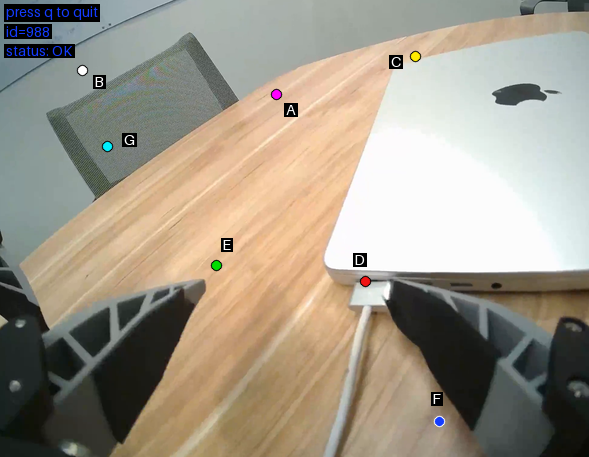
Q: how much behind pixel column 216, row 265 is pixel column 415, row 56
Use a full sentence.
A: The depth of pixel column 415, row 56 minus the depth of pixel column 216, row 265 comes out to 0.187 m.
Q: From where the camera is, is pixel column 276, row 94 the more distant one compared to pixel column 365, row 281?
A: Yes
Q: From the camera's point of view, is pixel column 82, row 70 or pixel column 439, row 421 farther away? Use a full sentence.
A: For pixel column 439, row 421 versus pixel column 82, row 70, the deeper object is pixel column 82, row 70.
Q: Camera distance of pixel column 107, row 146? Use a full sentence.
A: In camera coordinates, pixel column 107, row 146 has a depth of 0.698 m.
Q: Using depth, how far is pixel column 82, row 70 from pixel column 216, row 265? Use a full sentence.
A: Taking depth into account, pixel column 82, row 70 and pixel column 216, row 265 are 1.678 m apart.
